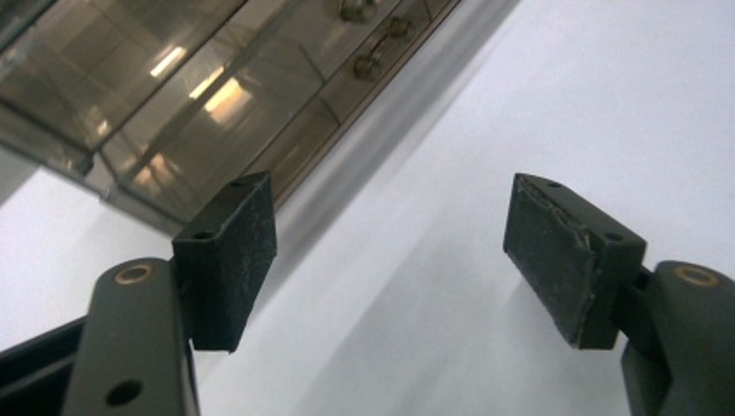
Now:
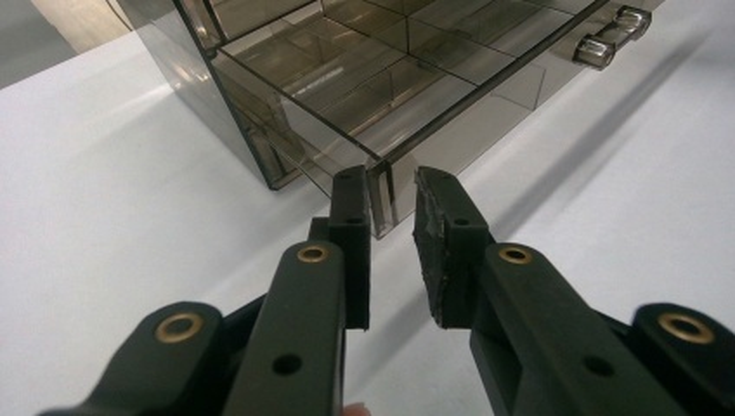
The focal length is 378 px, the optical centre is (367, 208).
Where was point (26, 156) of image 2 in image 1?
[38, 256]
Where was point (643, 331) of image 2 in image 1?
on the gripper
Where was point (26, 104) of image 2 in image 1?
[37, 199]
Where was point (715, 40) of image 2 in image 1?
out of view
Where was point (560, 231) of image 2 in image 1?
hidden
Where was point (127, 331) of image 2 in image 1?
out of view
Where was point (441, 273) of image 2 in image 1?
on the gripper
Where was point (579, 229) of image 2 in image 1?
hidden
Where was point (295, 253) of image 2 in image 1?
on the gripper
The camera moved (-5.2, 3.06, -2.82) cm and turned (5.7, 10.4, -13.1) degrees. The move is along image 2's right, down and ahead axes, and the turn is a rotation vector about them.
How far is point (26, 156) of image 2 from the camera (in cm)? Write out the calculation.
Match in image 1: (38, 256)
Lens distortion: small
Corrected for the turn = (38, 256) rotated by (-5.7, -10.4, 13.1) degrees = (-119, 206)
Disparity in x = -119 - 26 = -145 px
Pixels from centre = -119 - 367 = -486 px
Depth = (focal length * move right - pixels from centre * move ahead) / disparity = (378 * (-5.2) - (-486) * (-2.82)) / (-145) = (-1965.6 - 1370.52) / (-145) = -3336.12 / (-145) = 23.0 cm
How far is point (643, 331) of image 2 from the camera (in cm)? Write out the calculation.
Match in image 1: it moves with the camera, so can't triangulate
Depth ~ 5.9 cm
